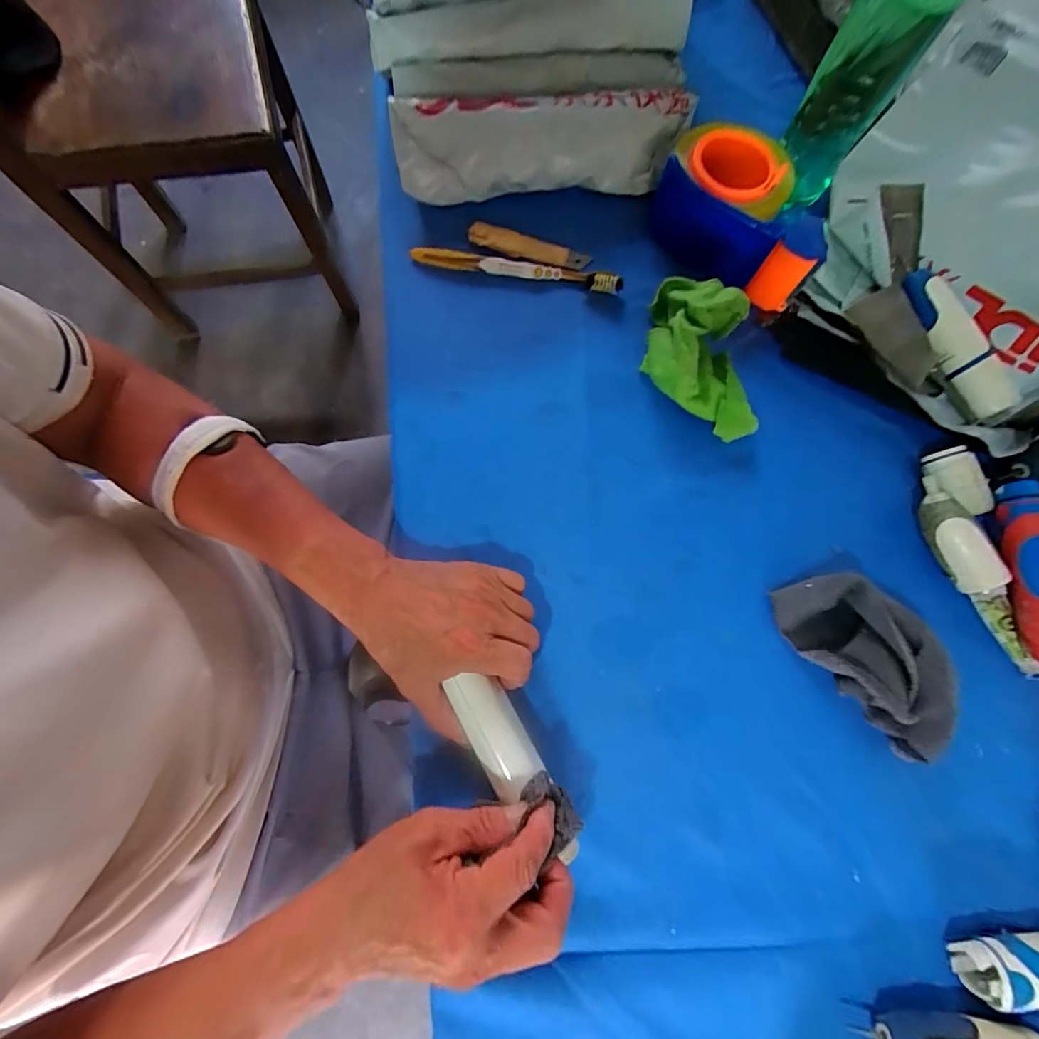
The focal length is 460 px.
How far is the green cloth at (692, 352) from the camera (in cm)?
37.1
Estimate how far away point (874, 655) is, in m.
0.312
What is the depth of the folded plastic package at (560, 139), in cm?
41.2
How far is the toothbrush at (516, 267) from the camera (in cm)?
40.5
